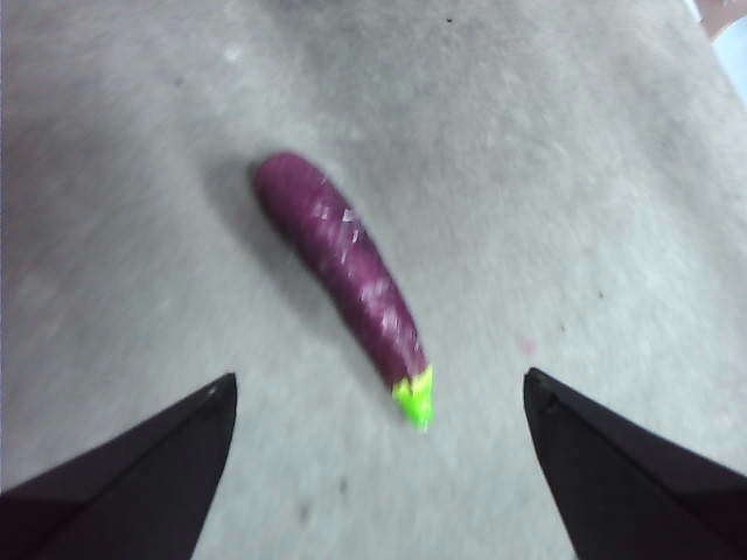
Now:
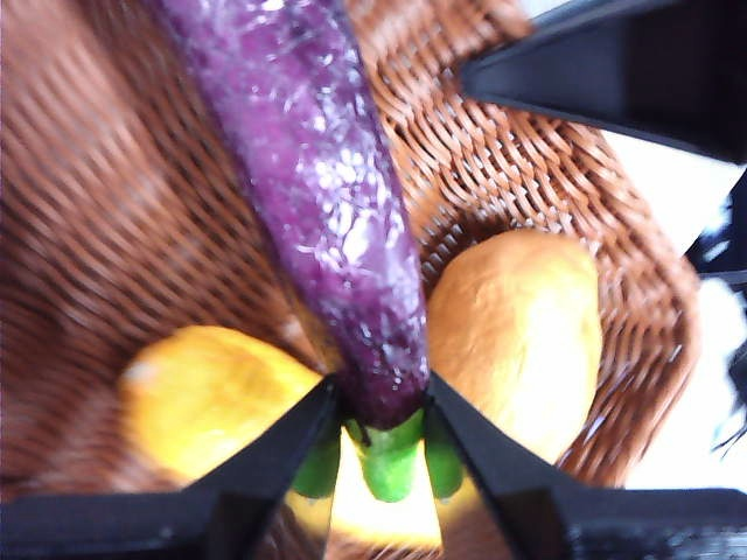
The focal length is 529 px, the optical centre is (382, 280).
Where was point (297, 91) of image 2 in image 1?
moved
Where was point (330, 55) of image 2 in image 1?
moved
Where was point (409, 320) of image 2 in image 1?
moved
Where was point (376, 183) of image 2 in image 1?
moved
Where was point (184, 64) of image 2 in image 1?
moved
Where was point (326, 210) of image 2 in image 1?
moved
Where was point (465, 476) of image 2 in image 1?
on the gripper
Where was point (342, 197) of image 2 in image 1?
moved
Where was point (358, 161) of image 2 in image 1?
moved
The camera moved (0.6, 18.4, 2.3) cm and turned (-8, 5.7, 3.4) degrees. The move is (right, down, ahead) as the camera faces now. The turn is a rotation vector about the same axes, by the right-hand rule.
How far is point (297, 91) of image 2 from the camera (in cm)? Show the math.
Same point in image 1: it moved, so can't triangulate
Estimated depth ≈ 7.6 cm
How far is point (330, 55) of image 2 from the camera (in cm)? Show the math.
Same point in image 1: it moved, so can't triangulate
Estimated depth ≈ 7.6 cm
